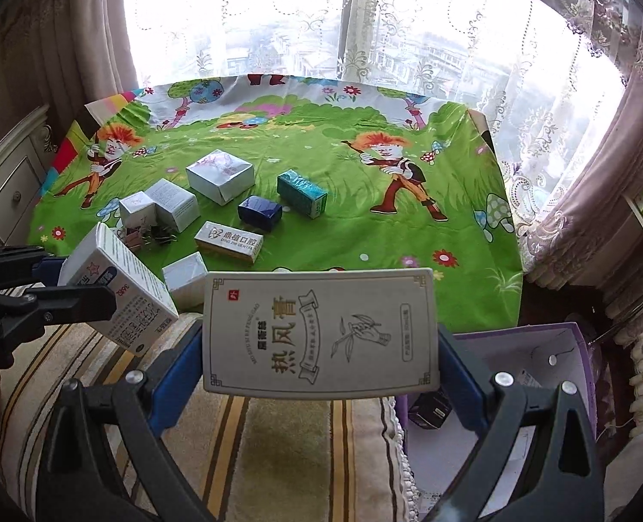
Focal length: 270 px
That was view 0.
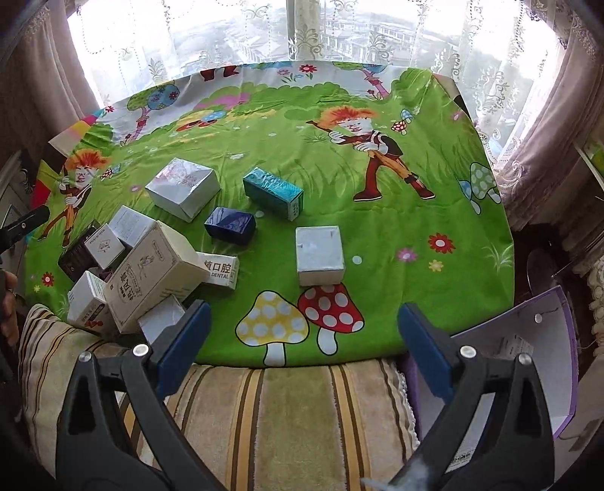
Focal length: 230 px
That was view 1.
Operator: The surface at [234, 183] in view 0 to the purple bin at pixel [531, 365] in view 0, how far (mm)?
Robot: 553
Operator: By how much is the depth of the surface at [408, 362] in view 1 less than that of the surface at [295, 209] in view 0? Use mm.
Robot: 170
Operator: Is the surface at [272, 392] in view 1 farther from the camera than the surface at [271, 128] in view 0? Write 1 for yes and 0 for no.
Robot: 0
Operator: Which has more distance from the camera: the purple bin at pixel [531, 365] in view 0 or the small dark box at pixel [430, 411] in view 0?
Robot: purple bin
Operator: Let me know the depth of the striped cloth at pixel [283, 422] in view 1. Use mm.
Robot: 113
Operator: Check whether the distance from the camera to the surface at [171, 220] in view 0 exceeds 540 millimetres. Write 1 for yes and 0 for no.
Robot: 0
